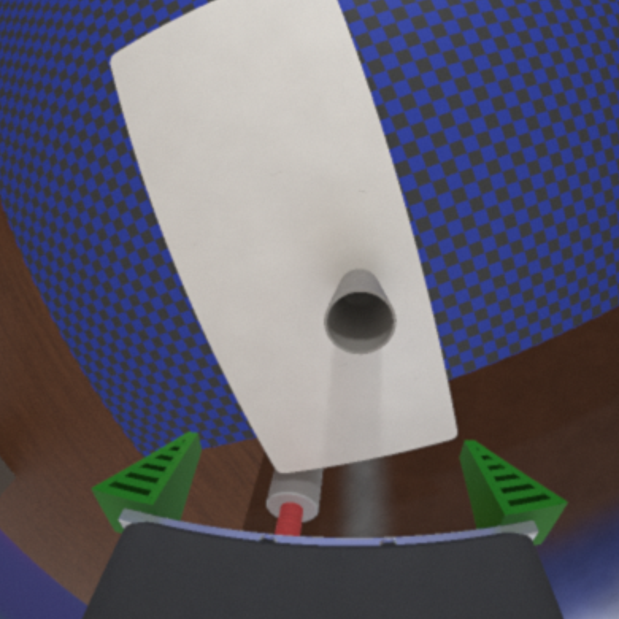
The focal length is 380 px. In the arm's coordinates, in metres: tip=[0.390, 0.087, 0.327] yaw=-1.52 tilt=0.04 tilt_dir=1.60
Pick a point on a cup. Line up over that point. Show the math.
Cup: pixel (359, 315)
Where the gripper would land: (347, 253)
Error right in the image ≈ 0.018 m
Error up in the image ≈ -0.065 m
Image right, in the arm's axes = (cos(yaw), sin(yaw)) = (cos(-1.52), sin(-1.52)) = (0.051, -0.999)
Image up, in the arm's axes = (-sin(yaw), cos(yaw)) = (0.999, 0.051)
Move = error right × image right + error up × image up = 0.018 × (0.051, -0.999) + (-0.065) × (0.999, 0.051) = (-0.064, -0.021) m
Target = tip + move = (0.390, 0.087) + (-0.064, -0.021) = (0.326, 0.066) m
Distance to move = √((-0.064)² + (-0.021)²) = 0.067 m
Lined up already (within 0.02 m)? 0.067 ≥ 0.02, so no
